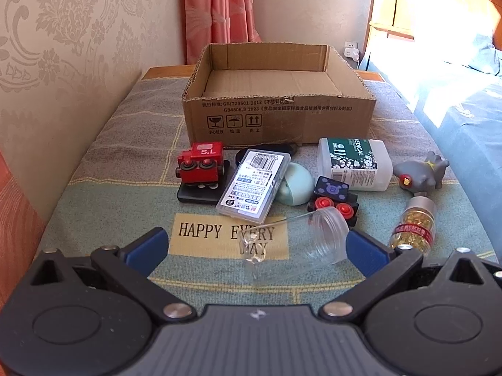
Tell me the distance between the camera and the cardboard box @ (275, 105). 327 millimeters
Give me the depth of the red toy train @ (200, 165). 289 millimeters
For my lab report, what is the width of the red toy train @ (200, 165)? 51 millimeters
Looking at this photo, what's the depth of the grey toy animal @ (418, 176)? 280 millimeters
